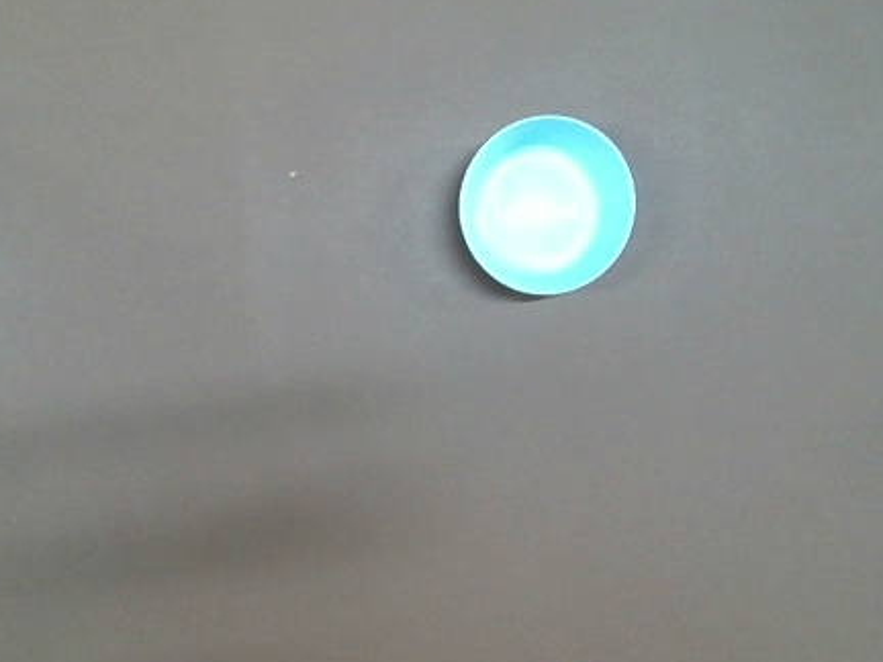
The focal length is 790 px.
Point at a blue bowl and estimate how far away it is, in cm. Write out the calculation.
Position in the image: (546, 199)
Edges: (547, 115), (547, 295)
Size in the image = 295 - 115 = 180 px
Actual size: about 12.2 cm
Depth = focal length * actual size / size in the image = 790 * 12.2 / 180 = 53.5 cm
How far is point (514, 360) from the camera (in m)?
0.586
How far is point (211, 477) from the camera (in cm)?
60.2
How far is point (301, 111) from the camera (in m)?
0.566
